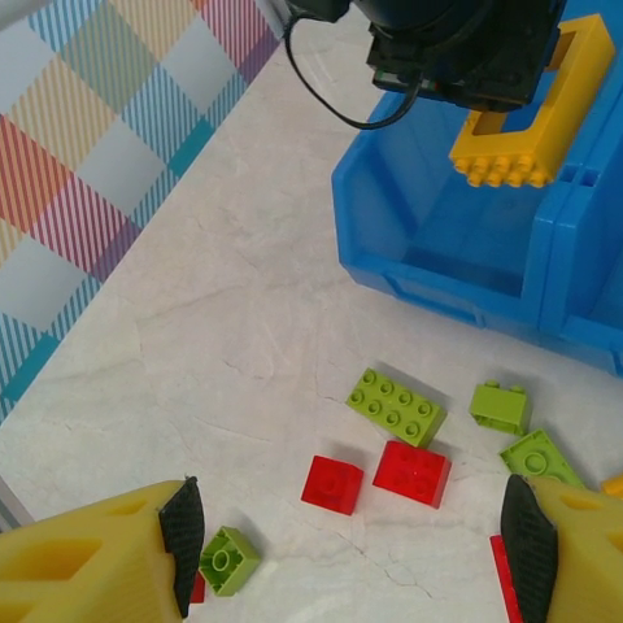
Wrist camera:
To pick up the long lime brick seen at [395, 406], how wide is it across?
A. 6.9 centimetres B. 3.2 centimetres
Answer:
B
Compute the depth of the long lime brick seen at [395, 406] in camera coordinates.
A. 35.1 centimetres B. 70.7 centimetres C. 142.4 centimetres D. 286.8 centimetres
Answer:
A
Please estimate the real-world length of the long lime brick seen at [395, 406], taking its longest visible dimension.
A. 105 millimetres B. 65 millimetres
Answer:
B
